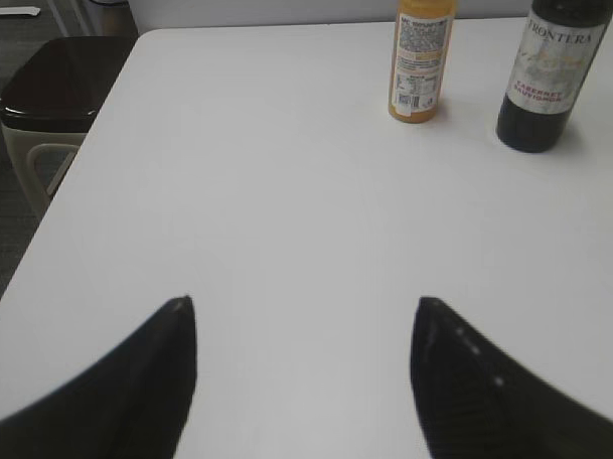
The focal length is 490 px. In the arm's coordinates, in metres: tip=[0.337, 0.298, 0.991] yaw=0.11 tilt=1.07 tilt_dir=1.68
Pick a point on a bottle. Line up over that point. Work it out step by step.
Bottle: pixel (569, 18)
Where the gripper would land: below the image
Gap right in the image: about 0.187 m
Gap up in the image: about 0.271 m
Image right, in the arm's axes = (cos(yaw), sin(yaw)) = (cos(0.11), sin(0.11)) = (0.994, 0.110)
Image up, in the arm's axes = (-sin(yaw), cos(yaw)) = (-0.110, 0.994)
Move = gap right * image right + gap up * image up = 0.187 * (0.994, 0.110) + 0.271 * (-0.110, 0.994) = (0.156, 0.290) m
Target = tip + move = (0.337, 0.298) + (0.156, 0.290) = (0.493, 0.588) m
Distance to move = sqrt(0.156^2 + 0.290^2) = 0.329 m
Lined up before the move (within 0.02 m)? 0.329 >= 0.02, so no
